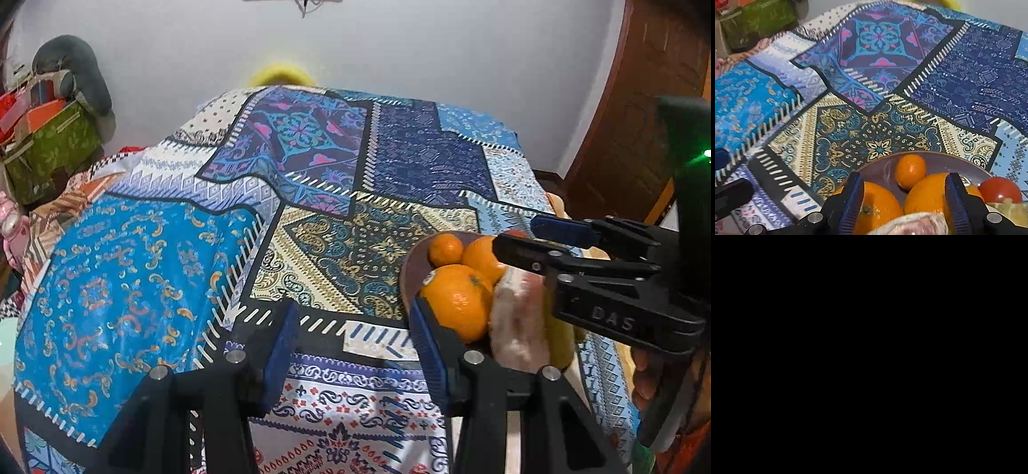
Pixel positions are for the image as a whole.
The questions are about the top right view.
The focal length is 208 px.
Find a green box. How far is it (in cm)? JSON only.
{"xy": [755, 16], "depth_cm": 90.5}
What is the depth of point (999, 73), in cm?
30.7
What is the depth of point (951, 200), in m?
0.104
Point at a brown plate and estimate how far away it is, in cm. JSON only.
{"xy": [882, 166], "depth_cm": 20.3}
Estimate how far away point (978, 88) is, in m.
0.297
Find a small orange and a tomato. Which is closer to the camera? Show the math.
Small orange: at (910, 169), depth ≈ 18.2 cm
Tomato: at (999, 189), depth ≈ 15.9 cm
Comparison: 15.9 < 18.2
Closer to the camera: tomato
